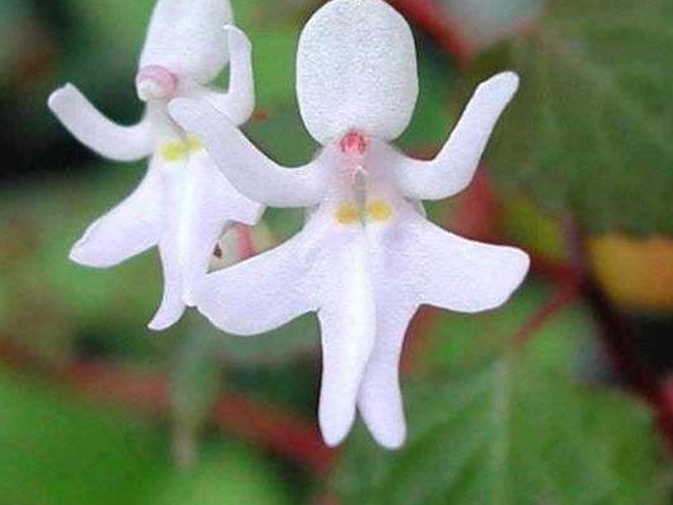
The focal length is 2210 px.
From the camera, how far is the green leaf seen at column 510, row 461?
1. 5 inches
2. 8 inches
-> 1
